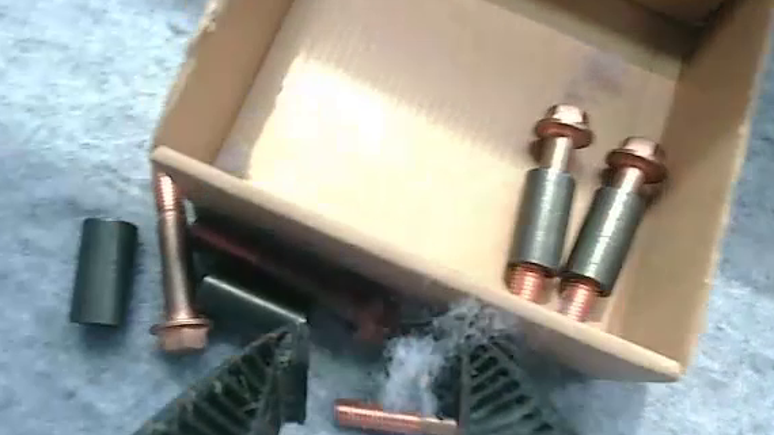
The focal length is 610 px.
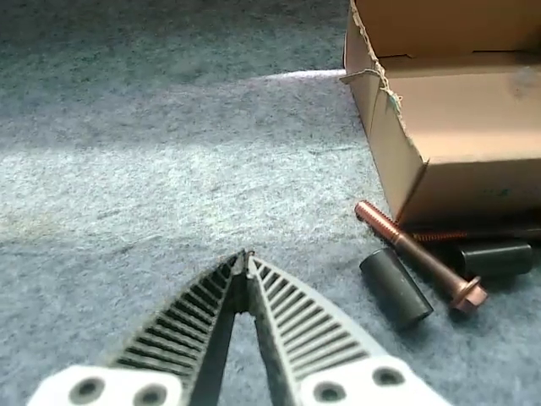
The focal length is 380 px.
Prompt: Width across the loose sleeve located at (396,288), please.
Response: 18mm.

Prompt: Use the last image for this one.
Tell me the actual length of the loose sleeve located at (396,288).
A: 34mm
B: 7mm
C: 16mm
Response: A

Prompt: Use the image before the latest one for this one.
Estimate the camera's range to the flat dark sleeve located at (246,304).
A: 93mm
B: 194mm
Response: B

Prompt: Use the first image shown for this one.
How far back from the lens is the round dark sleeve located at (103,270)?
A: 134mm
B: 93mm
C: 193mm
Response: C

